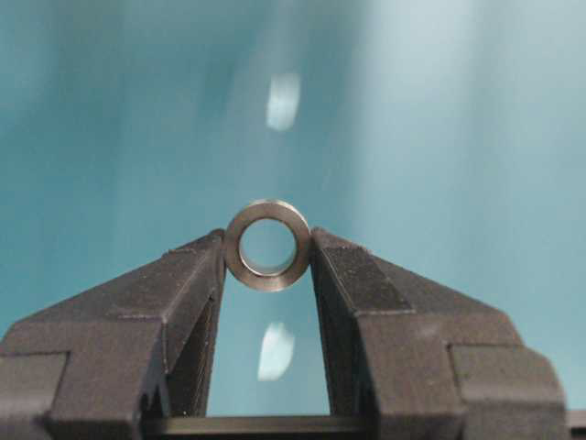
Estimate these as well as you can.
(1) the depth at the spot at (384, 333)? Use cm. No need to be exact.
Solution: 8 cm
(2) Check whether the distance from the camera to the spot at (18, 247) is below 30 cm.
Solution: yes
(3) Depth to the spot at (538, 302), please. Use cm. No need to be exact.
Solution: 23 cm
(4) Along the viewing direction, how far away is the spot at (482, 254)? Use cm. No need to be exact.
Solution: 23 cm
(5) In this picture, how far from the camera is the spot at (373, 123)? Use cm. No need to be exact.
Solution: 23 cm
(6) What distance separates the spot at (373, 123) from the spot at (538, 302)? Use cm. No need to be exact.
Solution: 10 cm
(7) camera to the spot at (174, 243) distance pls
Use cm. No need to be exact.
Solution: 22 cm
